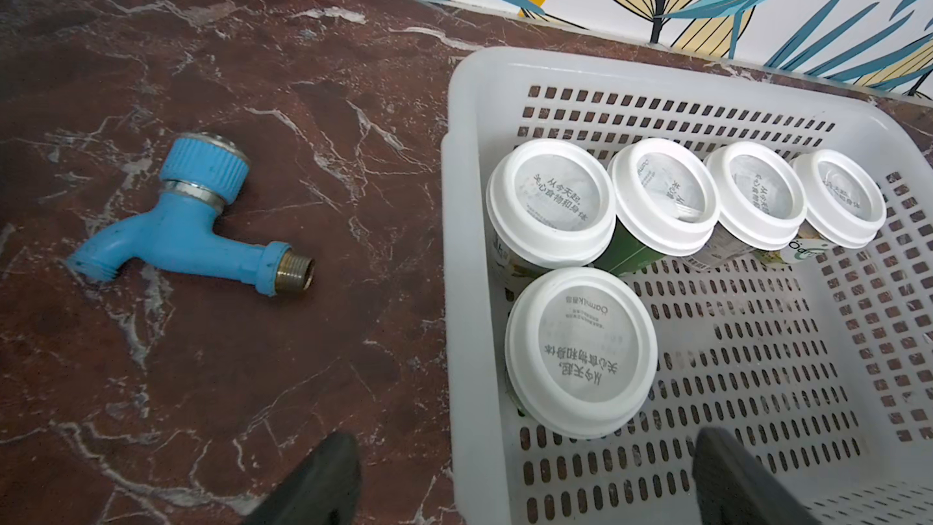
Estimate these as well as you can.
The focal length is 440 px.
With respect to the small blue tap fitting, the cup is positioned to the right in the frame.
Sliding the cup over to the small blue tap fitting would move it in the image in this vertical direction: up.
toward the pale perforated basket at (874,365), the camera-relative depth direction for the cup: farther
